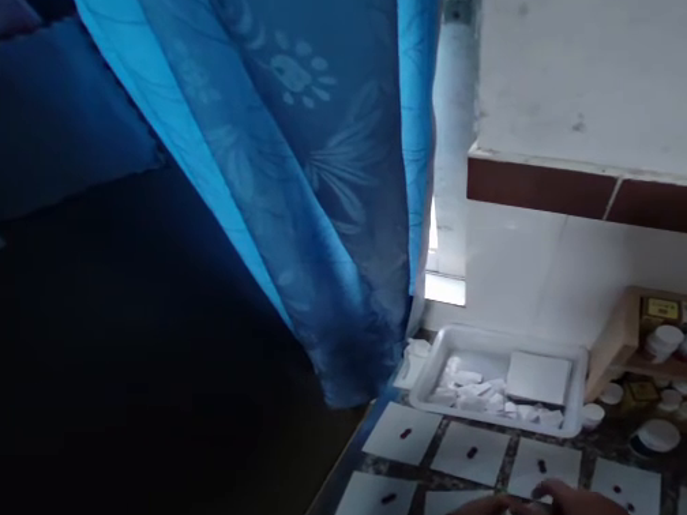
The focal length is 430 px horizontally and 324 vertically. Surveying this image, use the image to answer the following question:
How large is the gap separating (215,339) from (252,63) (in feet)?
4.965

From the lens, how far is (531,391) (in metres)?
0.664

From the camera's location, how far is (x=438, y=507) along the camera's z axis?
585 millimetres

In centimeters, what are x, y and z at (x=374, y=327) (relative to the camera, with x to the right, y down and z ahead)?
(6.1, 17.4, 83.4)

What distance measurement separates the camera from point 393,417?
71.7 centimetres

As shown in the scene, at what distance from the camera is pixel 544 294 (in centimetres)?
59.3

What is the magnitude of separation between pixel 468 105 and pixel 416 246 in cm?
22.9

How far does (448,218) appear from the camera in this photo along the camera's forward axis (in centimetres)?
64.6

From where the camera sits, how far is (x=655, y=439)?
1.675 feet

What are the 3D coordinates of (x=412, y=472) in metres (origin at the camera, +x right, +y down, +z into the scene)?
(0.102, 0.426, 0.640)

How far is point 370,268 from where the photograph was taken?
0.521 metres

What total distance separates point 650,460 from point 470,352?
0.360 m

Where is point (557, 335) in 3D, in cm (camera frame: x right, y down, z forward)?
(34.5, 17.4, 64.6)

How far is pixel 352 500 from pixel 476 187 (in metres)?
0.784

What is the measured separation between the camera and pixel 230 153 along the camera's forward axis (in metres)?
0.466

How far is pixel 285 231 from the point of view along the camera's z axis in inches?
21.89
